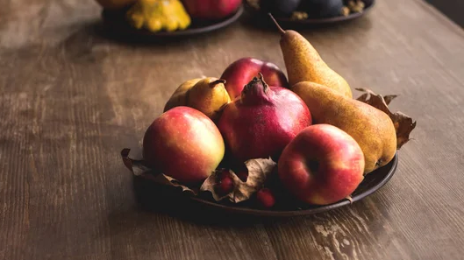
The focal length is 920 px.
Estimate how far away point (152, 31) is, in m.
1.211
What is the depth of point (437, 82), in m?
1.074
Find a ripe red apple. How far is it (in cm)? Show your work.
Position in the image: (321, 165)
Edges: (279, 174), (363, 156)
Size in the image = sqrt((363 - 279)^2 + (174 - 156)^2) = 86 px
Actual size ≈ 7.2 cm
Distance from the camera = focal length * actual size / size in the image = 920 * 7.2 / 86 = 77.0 cm
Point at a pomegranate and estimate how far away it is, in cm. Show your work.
Position in the image: (262, 121)
Edges: (224, 141), (302, 100)
Size in the image = sqrt((302 - 224)^2 + (141 - 100)^2) = 88 px
Actual size ≈ 7.7 cm
Distance from the camera = focal length * actual size / size in the image = 920 * 7.7 / 88 = 80.5 cm
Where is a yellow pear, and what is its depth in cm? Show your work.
Position in the image: (352, 122)
Edges: (298, 82), (395, 152)
Size in the image = sqrt((395 - 298)^2 + (152 - 82)^2) = 120 px
Actual size ≈ 10.6 cm
Distance from the camera = focal length * actual size / size in the image = 920 * 10.6 / 120 = 81.3 cm
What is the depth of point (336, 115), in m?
0.826
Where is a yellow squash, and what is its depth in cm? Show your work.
Position in the image: (159, 12)
Edges: (126, 13), (186, 12)
Size in the image = sqrt((186 - 126)^2 + (13 - 12)^2) = 60 px
Actual size ≈ 7.9 cm
Distance from the camera = focal length * actual size / size in the image = 920 * 7.9 / 60 = 121.1 cm
